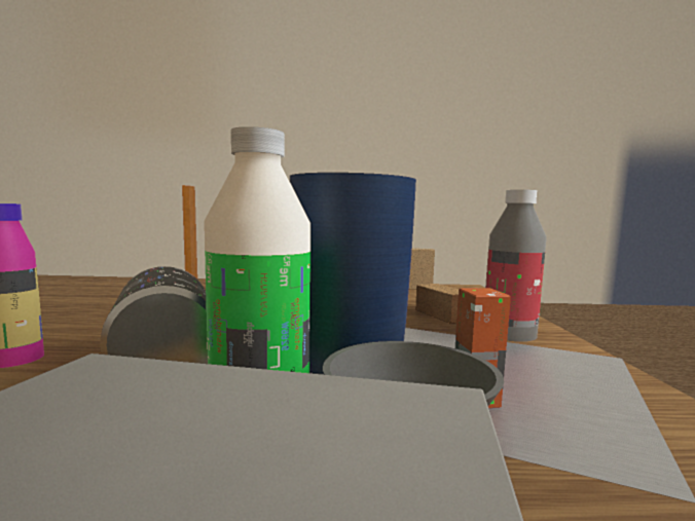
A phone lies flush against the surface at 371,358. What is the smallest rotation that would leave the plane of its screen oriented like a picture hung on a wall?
30°.
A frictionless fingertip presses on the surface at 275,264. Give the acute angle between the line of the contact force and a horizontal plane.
0°.
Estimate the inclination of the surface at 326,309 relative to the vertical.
2°.
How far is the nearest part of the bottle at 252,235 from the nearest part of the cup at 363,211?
1.3 centimeters.
